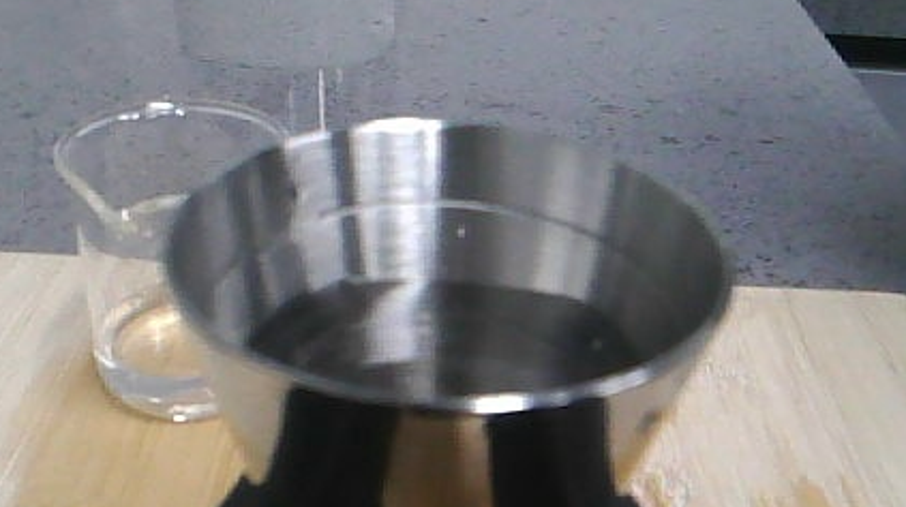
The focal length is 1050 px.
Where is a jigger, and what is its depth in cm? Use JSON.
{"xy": [453, 317], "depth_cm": 11.4}
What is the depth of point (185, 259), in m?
0.090
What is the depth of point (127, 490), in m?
0.221
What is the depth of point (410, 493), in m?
0.076
